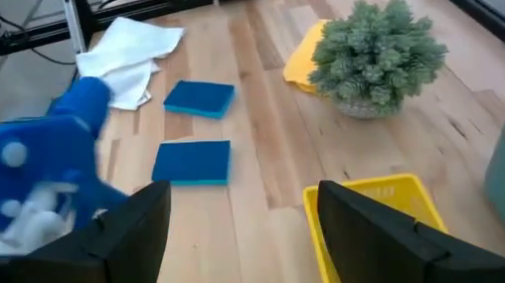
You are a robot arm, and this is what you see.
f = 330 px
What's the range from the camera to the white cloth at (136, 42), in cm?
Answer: 66.0 centimeters
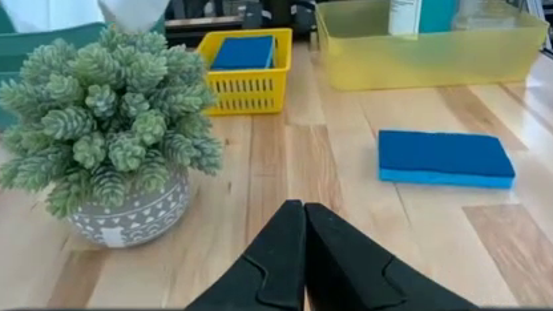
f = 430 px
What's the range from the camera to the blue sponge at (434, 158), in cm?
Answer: 36.1 centimeters
